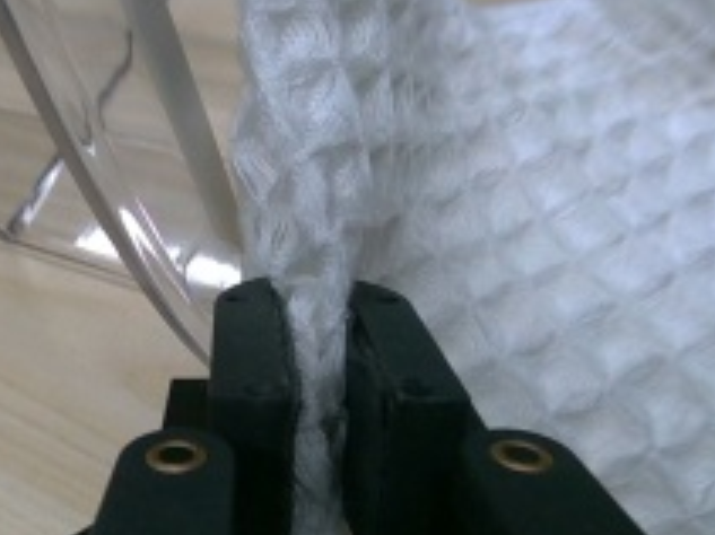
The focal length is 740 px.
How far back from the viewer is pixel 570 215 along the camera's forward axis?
0.563 ft

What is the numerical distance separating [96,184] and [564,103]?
120mm

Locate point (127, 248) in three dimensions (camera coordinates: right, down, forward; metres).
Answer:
(-0.059, -0.005, 0.182)

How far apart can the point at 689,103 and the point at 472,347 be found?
0.269 ft

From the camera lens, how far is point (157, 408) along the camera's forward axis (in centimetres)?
16.0

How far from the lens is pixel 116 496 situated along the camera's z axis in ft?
0.199

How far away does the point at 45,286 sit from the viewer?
0.584 feet

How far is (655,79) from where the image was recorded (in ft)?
0.618

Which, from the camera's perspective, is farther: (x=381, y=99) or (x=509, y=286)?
(x=509, y=286)

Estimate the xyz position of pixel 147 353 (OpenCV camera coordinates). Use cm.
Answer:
(-4.9, 2.0, 16.7)

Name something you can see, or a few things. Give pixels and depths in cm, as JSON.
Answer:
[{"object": "white cloth", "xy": [608, 225], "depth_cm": 16.9}]

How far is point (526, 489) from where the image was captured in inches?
2.62

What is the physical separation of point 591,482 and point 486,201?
4.29 inches

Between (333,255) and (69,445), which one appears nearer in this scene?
(333,255)

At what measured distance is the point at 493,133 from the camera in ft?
0.585

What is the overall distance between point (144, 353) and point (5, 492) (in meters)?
0.043

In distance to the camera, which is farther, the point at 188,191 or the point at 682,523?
the point at 188,191

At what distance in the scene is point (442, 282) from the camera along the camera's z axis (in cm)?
16.0
